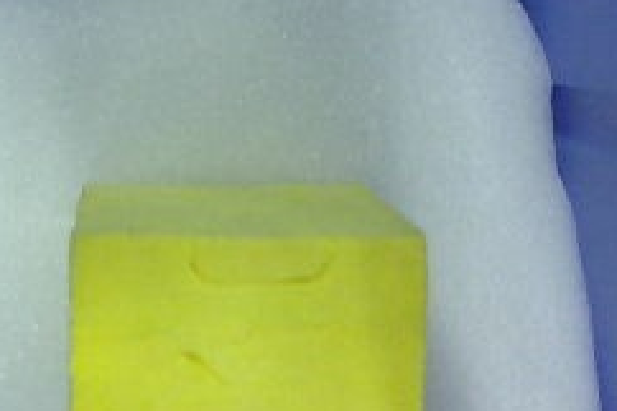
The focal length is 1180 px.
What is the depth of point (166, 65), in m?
0.258
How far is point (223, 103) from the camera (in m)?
0.258
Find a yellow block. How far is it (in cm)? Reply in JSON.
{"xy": [246, 315], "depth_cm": 19.8}
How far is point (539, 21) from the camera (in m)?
0.255
